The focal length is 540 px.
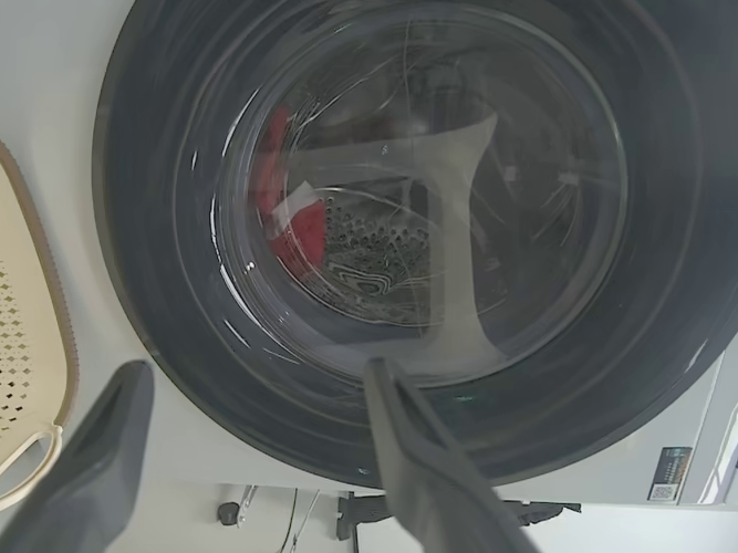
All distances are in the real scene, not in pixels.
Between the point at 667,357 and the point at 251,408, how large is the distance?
28.8cm

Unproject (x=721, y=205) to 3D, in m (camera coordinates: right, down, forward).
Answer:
(0.207, -0.042, 0.371)

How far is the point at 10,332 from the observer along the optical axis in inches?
16.34

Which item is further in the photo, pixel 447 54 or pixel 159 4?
pixel 447 54

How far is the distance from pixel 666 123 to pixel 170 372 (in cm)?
38.3

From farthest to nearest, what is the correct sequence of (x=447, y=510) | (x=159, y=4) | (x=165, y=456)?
1. (x=165, y=456)
2. (x=159, y=4)
3. (x=447, y=510)

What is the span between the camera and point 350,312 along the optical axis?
0.484 meters

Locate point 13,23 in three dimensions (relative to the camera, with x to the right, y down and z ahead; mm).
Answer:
(-243, -178, 334)

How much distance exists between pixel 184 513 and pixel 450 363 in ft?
2.632

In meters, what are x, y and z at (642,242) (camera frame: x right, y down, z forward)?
(0.177, -0.022, 0.404)

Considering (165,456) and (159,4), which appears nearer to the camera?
(159,4)

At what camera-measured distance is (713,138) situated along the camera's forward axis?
0.366m

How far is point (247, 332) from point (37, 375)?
193mm

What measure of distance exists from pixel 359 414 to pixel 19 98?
1.168 ft

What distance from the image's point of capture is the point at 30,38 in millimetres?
339

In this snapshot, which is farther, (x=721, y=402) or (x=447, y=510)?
(x=721, y=402)

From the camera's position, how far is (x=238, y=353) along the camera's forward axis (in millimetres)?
418

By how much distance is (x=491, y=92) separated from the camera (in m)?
0.406

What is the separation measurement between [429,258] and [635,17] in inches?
8.42

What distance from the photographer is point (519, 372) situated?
1.426ft

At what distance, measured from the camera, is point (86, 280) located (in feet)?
1.399

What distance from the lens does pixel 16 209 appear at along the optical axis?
1.257ft

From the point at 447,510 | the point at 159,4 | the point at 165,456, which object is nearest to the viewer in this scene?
the point at 447,510
